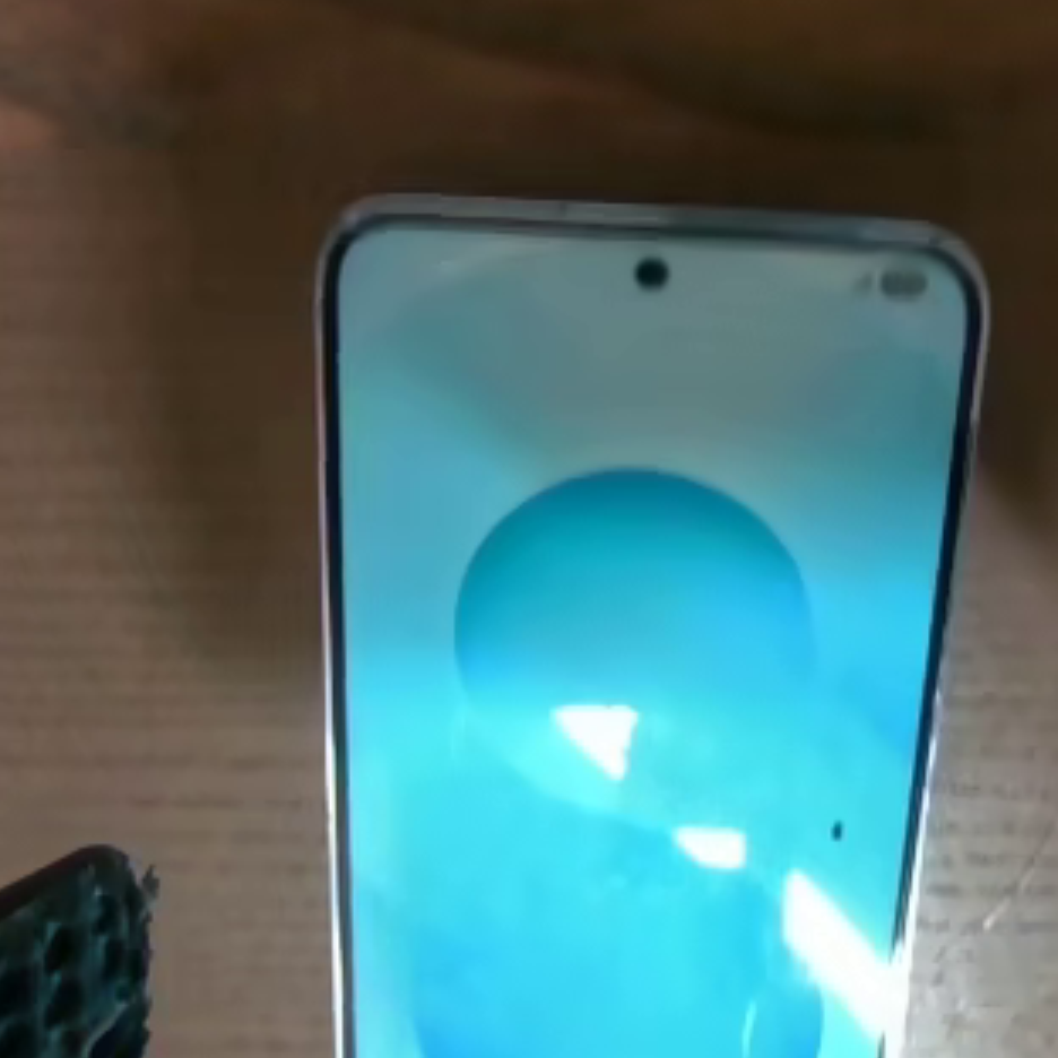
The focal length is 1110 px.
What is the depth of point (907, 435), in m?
0.115
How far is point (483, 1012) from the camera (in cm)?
13.3
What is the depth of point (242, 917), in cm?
14.2
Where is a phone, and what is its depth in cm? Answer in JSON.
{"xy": [645, 391], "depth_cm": 11.4}
